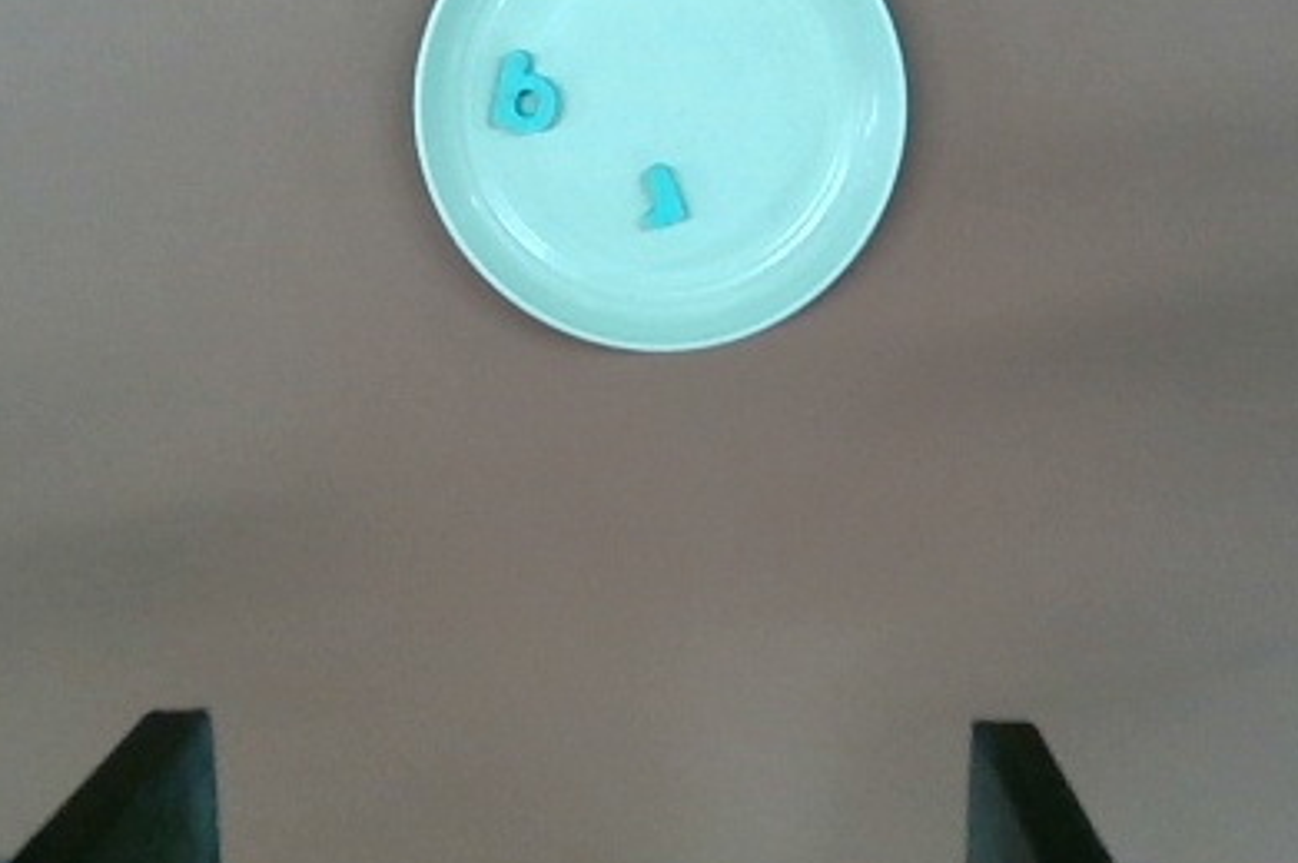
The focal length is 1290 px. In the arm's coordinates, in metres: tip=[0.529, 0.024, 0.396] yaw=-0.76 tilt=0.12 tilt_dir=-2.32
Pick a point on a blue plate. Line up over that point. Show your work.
Blue plate: at (662, 151)
Spot straight below the gripper: (652, 203)
Error right in the picture ≈ 0.004 m
Error up in the picture ≈ 0.022 m
Picture right, in the arm's axes = (cos(yaw), sin(yaw)) = (cos(-0.76), sin(-0.76)) = (0.725, -0.689)
Picture up, in the arm's axes = (-sin(yaw), cos(yaw)) = (0.689, 0.725)
Move = error right * picture right + error up * picture up = 0.004 * (0.725, -0.689) + 0.022 * (0.689, 0.725) = (0.018, 0.013) m
Goal = tip + move = (0.529, 0.024) + (0.018, 0.013) = (0.547, 0.037) m
Distance to move = sqrt(0.018^2 + 0.013^2) = 0.022 m
Lined up before moving (within 0.02 m)? 0.022 >= 0.02, so no
